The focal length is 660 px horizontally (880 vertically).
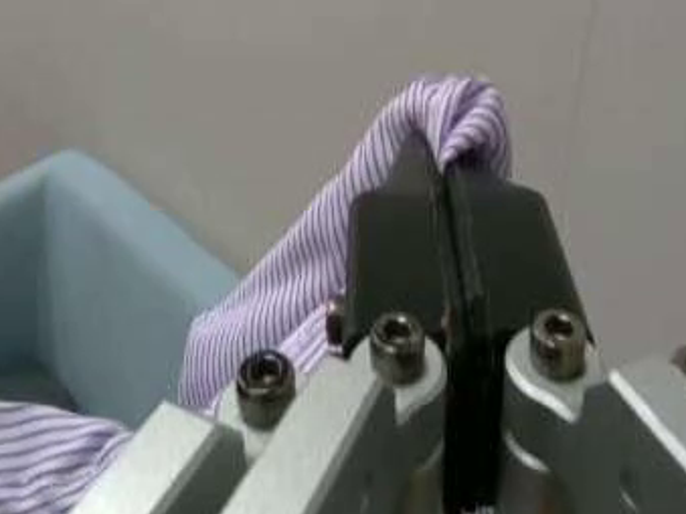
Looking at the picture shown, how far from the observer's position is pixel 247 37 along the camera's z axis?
3.343ft

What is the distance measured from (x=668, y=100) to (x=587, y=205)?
11.0 centimetres

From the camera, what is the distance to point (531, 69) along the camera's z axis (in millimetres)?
684

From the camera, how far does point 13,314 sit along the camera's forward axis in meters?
1.534

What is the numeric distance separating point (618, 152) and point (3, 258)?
1333 millimetres

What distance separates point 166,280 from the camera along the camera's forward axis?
3.895ft

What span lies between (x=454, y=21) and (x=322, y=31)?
22.1cm

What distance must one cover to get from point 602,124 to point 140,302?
2.946 feet

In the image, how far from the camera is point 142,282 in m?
1.249

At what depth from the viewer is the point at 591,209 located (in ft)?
2.154

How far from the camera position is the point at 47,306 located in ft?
5.088

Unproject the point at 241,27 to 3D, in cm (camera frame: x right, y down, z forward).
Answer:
(-15.9, -27.3, 102.8)

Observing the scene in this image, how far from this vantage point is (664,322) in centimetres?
61.5

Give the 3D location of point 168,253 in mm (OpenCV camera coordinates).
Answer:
(-316, -8, 1222)

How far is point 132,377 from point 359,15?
749 mm

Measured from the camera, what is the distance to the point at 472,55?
0.731m

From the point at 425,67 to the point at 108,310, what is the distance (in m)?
0.850

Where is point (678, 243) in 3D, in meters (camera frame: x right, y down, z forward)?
(0.312, -0.010, 0.601)
